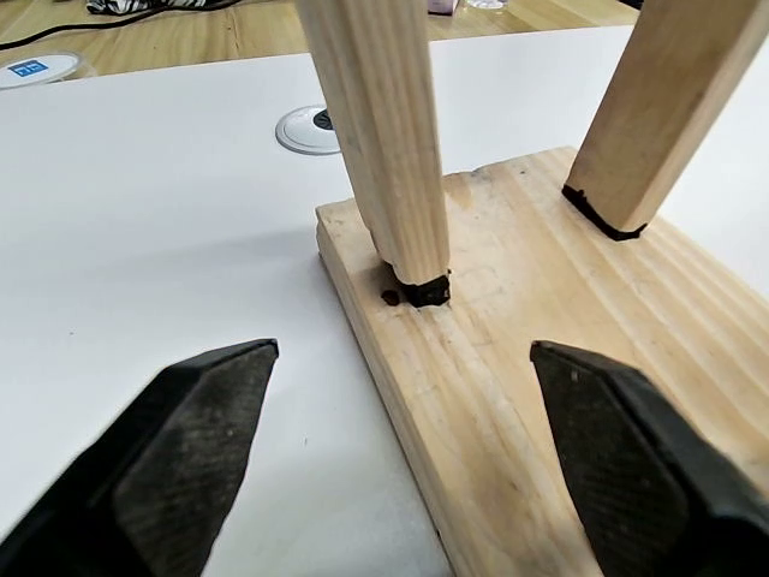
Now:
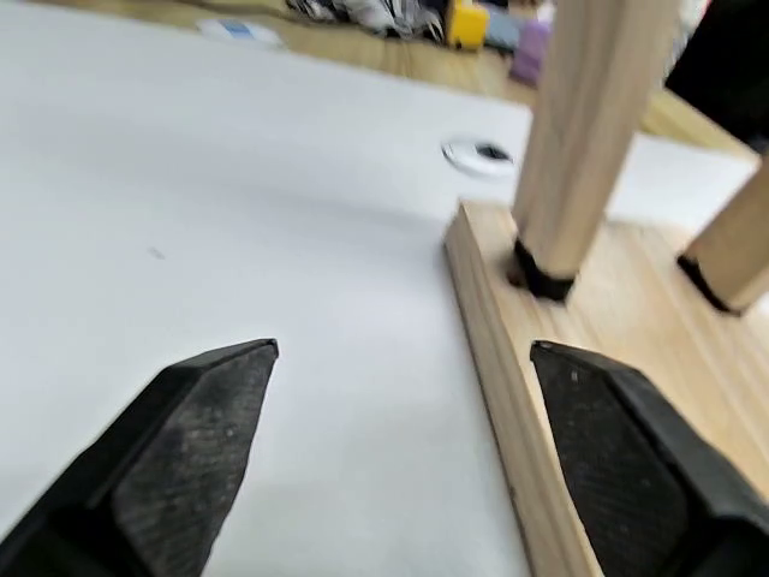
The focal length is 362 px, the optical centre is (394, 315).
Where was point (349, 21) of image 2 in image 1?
[163, 4]
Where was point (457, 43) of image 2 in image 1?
out of view
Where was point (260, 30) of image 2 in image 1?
[57, 59]
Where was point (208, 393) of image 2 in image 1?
on the gripper
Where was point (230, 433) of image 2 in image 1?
on the gripper
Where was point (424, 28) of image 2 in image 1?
out of view
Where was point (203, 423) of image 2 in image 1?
on the gripper
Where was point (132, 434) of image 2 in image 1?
on the gripper
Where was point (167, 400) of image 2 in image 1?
on the gripper
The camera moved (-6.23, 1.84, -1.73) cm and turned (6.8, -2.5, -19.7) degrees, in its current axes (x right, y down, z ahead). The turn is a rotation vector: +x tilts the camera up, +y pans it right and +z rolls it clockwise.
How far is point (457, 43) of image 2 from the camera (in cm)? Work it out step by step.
In image 1: out of view, so can't triangulate
Estimated depth ≈ 52.0 cm
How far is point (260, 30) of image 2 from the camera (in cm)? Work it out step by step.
In image 1: (57, 59)
Lens distortion: small
With the camera's turn undone = (57, 59) rotated by (-6.8, 2.5, 19.7) degrees = (197, 43)
Disparity in x = 197 - 260 = -63 px
Pixels from centre = 197 - 394 = -197 px
Depth = (focal length × move right - pixels from centre × move ahead) / disparity = (362 × (-6.23) - (-197) × (-1.73)) / (-63) = (-2255.26 - 340.81) / (-63) = -2596.07 / (-63) = 41.2 cm
